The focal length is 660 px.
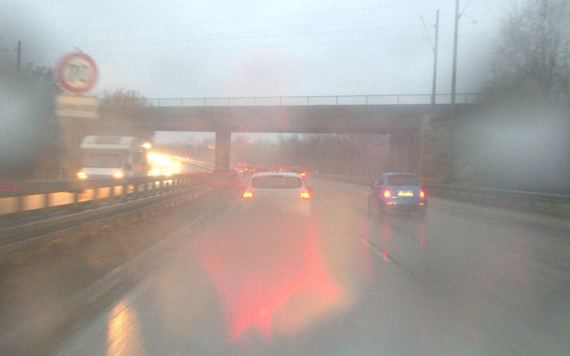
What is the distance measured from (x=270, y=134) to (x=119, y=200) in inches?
149

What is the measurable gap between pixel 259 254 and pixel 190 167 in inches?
111

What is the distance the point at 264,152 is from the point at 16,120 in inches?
201

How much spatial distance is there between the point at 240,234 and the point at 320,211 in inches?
71.6

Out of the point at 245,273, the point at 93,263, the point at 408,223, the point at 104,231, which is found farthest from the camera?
the point at 408,223

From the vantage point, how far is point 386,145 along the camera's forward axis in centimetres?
2122

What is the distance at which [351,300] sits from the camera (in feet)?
25.8

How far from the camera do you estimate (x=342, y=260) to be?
568 inches

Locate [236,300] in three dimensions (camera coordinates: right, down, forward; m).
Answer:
(-1.05, 2.53, 14.35)

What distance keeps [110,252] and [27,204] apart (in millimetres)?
2207

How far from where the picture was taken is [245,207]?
14567 millimetres

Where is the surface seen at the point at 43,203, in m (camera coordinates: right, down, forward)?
(-4.34, 0.44, 12.02)

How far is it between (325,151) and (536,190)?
71.1 feet

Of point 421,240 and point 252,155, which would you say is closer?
point 252,155

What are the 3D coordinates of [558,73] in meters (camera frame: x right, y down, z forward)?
(12.53, -4.59, 29.61)

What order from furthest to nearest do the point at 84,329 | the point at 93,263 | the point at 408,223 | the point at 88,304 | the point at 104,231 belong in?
1. the point at 408,223
2. the point at 104,231
3. the point at 93,263
4. the point at 88,304
5. the point at 84,329

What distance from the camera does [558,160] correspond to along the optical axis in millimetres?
31491

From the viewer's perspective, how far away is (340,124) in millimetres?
53364

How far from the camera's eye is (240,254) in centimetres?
1446

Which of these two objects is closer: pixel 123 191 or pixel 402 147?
pixel 123 191

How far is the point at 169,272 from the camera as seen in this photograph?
40.9 ft

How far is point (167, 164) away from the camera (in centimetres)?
1254

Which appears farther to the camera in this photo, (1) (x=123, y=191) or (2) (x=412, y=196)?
(2) (x=412, y=196)
